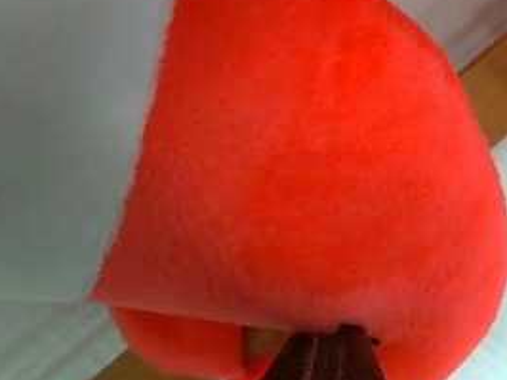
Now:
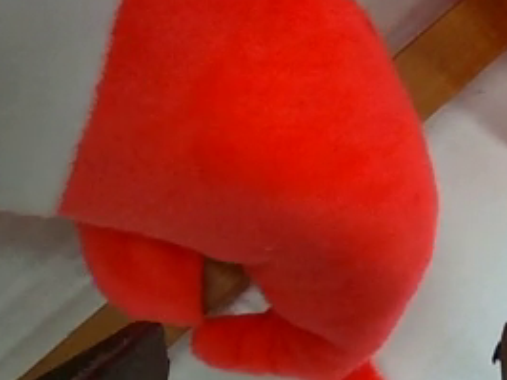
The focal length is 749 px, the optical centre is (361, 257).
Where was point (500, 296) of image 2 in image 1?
out of view
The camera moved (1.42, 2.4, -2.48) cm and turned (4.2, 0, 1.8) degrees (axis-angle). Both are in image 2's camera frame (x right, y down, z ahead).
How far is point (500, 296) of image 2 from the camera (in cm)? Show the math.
Match in image 1: out of view, so can't triangulate
Depth by eye ≈ 23.5 cm
